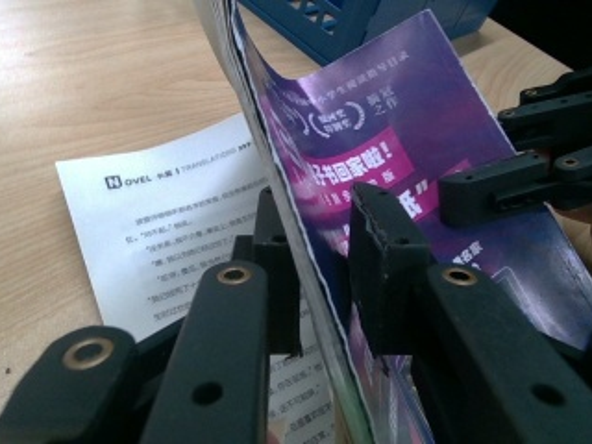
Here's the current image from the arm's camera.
depth from camera for the spot at pixel (169, 143)
Report lengths in cm. Format: JSON
Answer:
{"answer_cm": 20.7}
The spot at pixel (154, 369) is it farther from camera than the spot at pixel (126, 137)? Format: JSON
Answer:
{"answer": false}
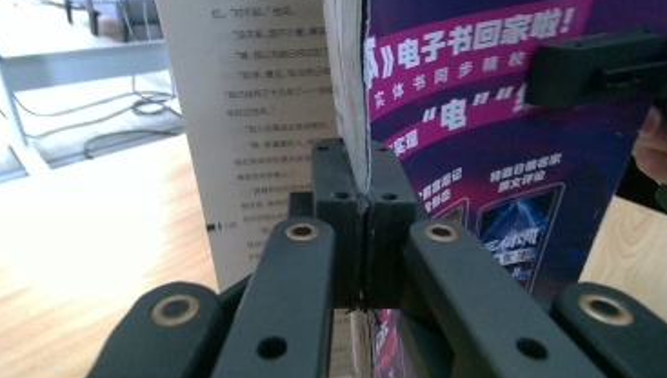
depth from camera for the spot at pixel (380, 28)
Report lengths in cm. Format: JSON
Answer:
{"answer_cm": 11.2}
The spot at pixel (128, 248) is it farther from camera than the spot at pixel (447, 277)? Format: JSON
Answer:
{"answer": true}
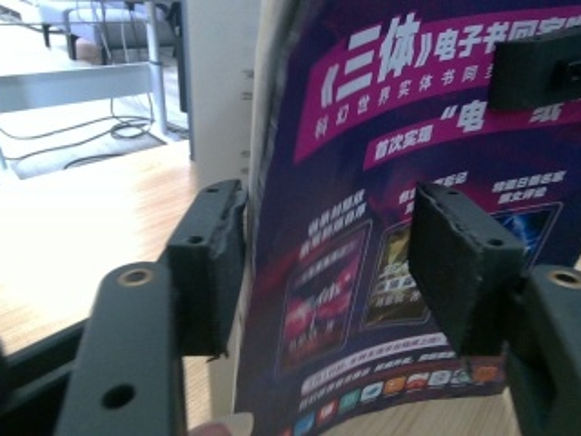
depth from camera for the spot at pixel (211, 244)
Report lengths in cm. Format: JSON
Answer:
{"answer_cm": 8.1}
The spot at pixel (77, 267) is it farther from camera than the spot at pixel (471, 295)? Format: JSON
Answer:
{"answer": true}
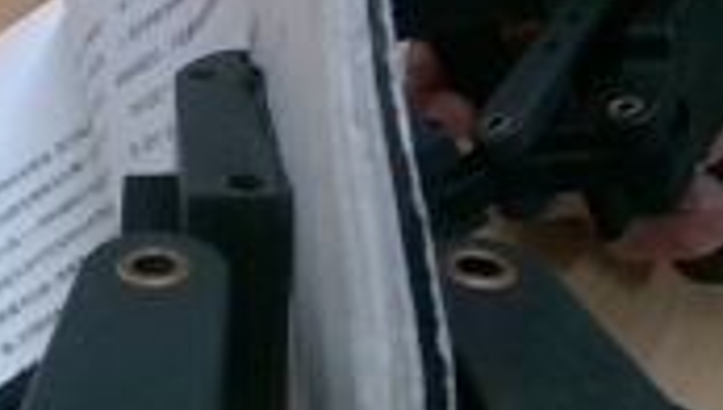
depth from camera for the spot at pixel (10, 173)
Report lengths in cm. Format: JSON
Answer:
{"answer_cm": 22.7}
The spot at pixel (35, 215) is it farther from camera than the spot at pixel (578, 407)? Format: JSON
Answer:
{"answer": true}
